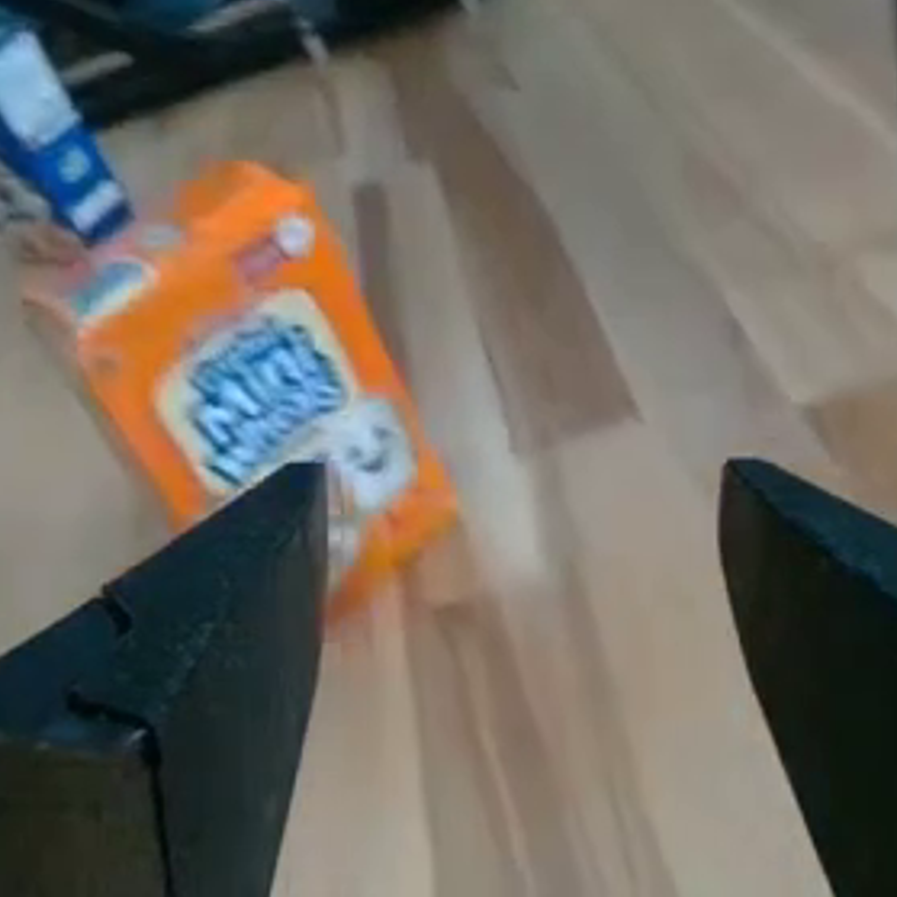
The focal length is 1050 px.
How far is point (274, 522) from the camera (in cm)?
8.9
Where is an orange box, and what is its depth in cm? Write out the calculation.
Position in the image: (213, 335)
Opposite edges: (144, 467), (376, 328)
Apparent size = sqrt((376 - 144)**2 + (467 - 328)**2) = 270 px
Real size ~ 7.2 cm
Distance = focal length * real size / apparent size = 1050 * 7.2 / 270 = 28.0 cm
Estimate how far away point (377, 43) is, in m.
0.701
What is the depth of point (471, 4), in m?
0.695
